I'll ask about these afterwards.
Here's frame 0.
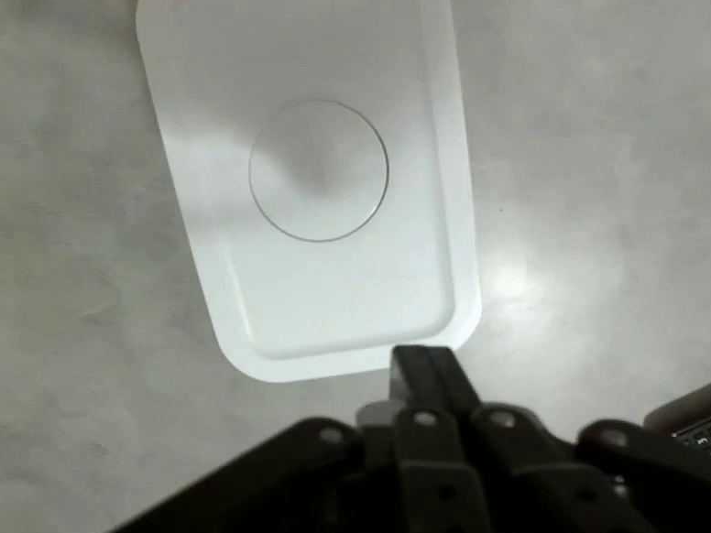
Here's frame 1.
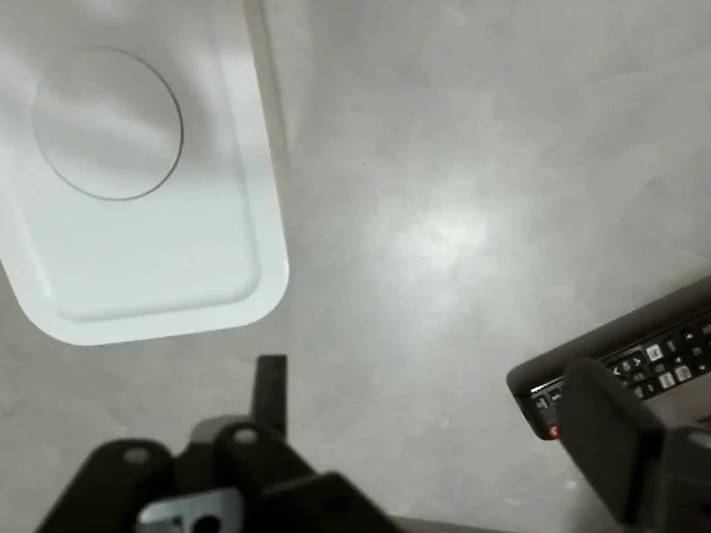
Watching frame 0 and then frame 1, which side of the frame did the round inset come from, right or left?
right
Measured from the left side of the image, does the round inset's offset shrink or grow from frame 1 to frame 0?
grow
